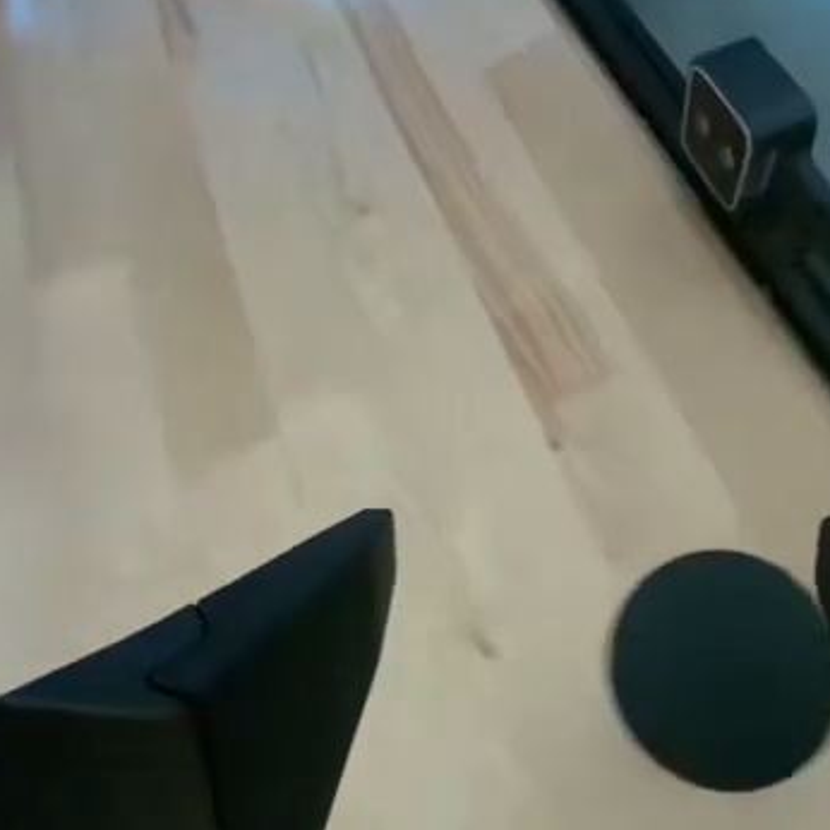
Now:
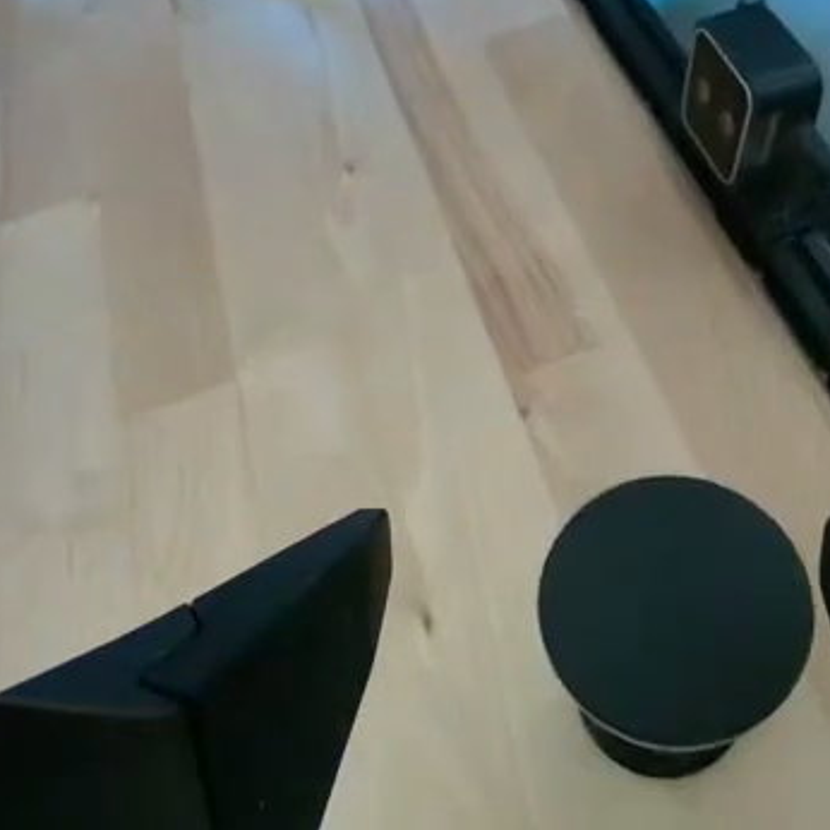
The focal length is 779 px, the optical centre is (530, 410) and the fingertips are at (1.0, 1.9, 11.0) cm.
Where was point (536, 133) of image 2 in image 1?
[541, 163]
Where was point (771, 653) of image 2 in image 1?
[803, 695]
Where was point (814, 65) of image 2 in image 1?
[806, 97]
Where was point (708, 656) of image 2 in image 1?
[755, 708]
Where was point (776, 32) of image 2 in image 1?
[769, 68]
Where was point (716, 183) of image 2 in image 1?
[718, 207]
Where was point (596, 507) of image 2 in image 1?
[658, 572]
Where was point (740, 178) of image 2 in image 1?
[741, 206]
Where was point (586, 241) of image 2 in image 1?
[599, 270]
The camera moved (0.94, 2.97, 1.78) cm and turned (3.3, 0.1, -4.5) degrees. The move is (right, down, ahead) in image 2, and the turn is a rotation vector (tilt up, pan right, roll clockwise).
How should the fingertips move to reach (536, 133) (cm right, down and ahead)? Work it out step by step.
Match in image 1: (541, 163)
Lens distortion: small
Without the rotation = (541, 163) rotated by (-3.3, -0.1, 4.5) degrees = (557, 213)
Disparity in y = 213 - 133 = 80 px
Pixels from centre = 213 - 410 = -197 px
Depth = (focal length · move down - pixels from centre · move ahead) / disparity = (779 · 2.97 - (-197) · 1.78) / 80 = (2313.63 - (-350.66)) / 80 = 2664.29 / 80 = 33.3 cm
Right of the camera = (x - centre x) · depth / focal length = (536 - 530) · 33.3 / 779 = 0.3 cm
Down from the camera = (y - centre y) · depth / focal length = (133 - 410) · 33.3 / 779 = -11.8 cm
Offset = (right, down, depth) - fingertips = (0.3, -11.8, 33.3) - (1.0, 1.9, 11.0) = (-0.7, -13.7, 22.3) cm
Would closing now pinch that exact spot? no
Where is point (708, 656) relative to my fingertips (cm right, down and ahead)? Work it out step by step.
Match in image 1: (755, 708)
Lens distortion: small
Without the rotation = (755, 708) rotated by (-3.3, -0.1, 4.5) degrees = (733, 778)
Disparity in y = 778 - 656 = 122 px
Pixels from centre = 778 - 410 = 368 px
Depth = (focal length · move down - pixels from centre · move ahead) / disparity = (779 · 2.97 - 368 · 1.78) / 122 = (2313.63 - 655.04) / 122 = 1658.59 / 122 = 13.6 cm
Right of the camera = (x - centre x) · depth / focal length = (708 - 530) · 13.6 / 779 = 3.1 cm
Down from the camera = (y - centre y) · depth / focal length = (656 - 410) · 13.6 / 779 = 4.3 cm
Offset = (right, down, depth) - fingertips = (3.1, 4.3, 13.6) - (1.0, 1.9, 11.0) = (2.1, 2.4, 2.6) cm
Would closing now pinch that exact spot? no
